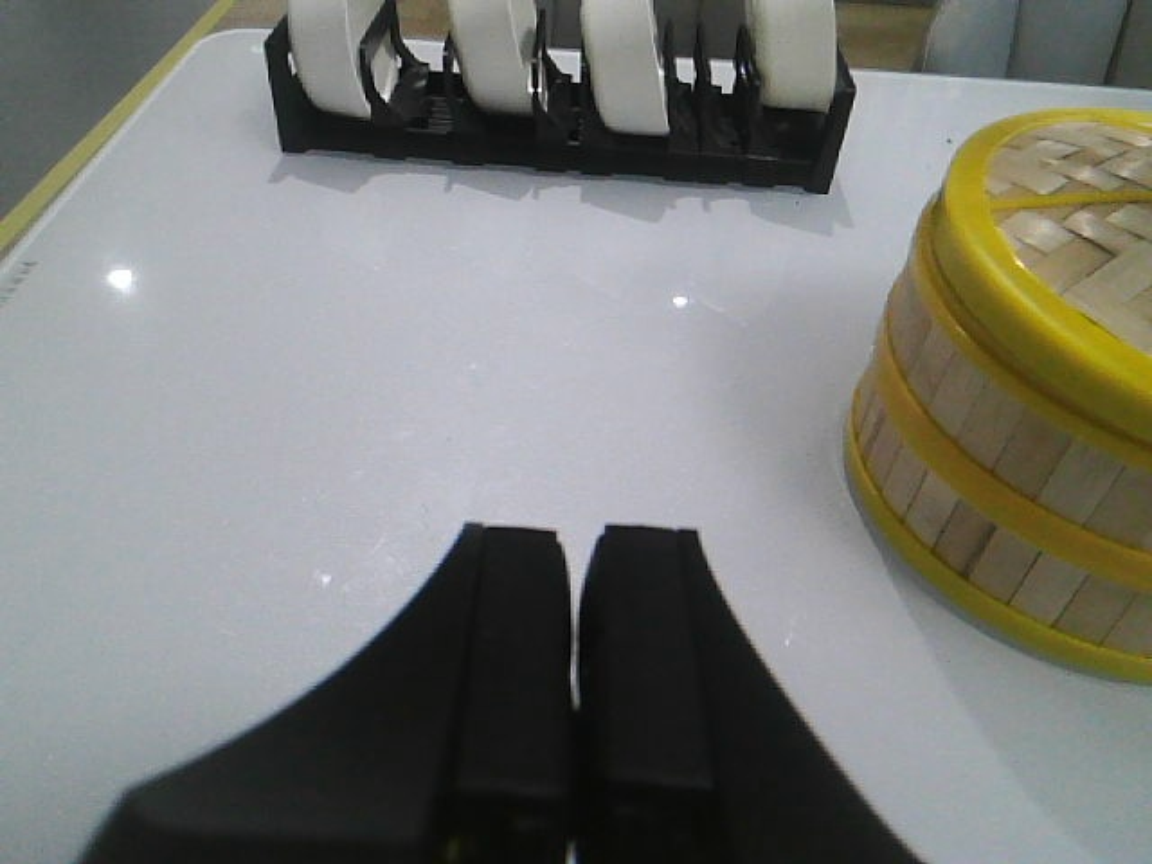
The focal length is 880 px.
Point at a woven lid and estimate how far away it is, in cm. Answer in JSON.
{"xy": [1041, 220], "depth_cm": 33.9}
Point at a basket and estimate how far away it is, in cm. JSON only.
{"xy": [1001, 422], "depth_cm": 33.1}
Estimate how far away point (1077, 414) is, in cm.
30.6
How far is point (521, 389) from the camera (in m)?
0.48
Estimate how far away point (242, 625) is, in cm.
36.6
